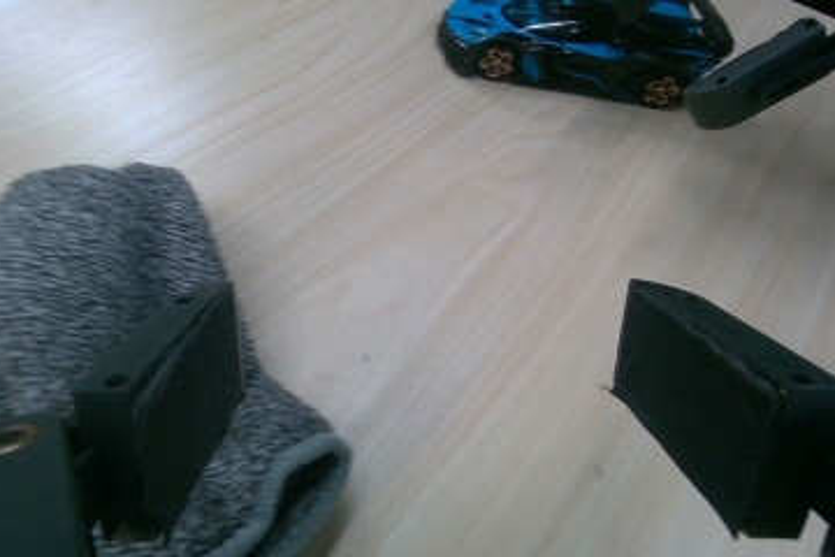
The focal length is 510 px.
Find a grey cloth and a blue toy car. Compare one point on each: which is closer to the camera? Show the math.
Grey cloth: at (91, 247), depth ≈ 15.0 cm
Blue toy car: at (625, 52), depth ≈ 25.6 cm
Depths: 15.0 < 25.6
Closer: grey cloth
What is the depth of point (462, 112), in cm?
25.7
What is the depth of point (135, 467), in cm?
6.5
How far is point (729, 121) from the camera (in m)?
0.186
